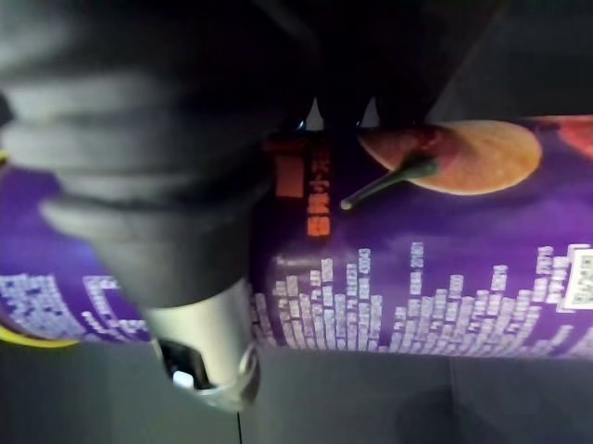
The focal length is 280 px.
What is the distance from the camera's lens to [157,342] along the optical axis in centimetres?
6.8

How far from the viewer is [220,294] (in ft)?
0.202

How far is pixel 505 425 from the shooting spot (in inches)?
8.33

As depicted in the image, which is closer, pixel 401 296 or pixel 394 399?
pixel 401 296

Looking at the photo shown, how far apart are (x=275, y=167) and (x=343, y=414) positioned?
0.251 metres

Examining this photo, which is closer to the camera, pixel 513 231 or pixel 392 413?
pixel 513 231

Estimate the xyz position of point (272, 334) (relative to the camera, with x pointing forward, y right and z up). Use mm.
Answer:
(77, -5, -28)

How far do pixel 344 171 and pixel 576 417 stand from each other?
22.7 centimetres

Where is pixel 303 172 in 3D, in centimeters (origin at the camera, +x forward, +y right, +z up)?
(6.8, 0.3, 1.5)

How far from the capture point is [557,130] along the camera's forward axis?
72mm

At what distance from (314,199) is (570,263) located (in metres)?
0.058

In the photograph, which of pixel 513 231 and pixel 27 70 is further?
pixel 513 231

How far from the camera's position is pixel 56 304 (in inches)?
2.98

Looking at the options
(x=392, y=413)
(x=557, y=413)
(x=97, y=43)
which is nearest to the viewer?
(x=97, y=43)

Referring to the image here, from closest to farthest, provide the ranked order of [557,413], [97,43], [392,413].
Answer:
[97,43], [557,413], [392,413]

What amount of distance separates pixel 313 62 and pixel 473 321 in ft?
0.245

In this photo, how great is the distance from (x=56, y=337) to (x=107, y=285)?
31mm

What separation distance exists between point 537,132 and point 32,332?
15.2 centimetres

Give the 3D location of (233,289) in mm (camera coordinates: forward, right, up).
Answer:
(63, -13, -13)

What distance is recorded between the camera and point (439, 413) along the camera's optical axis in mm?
256

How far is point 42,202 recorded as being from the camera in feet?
0.243

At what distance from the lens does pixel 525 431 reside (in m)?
0.196

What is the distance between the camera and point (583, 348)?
0.226 feet
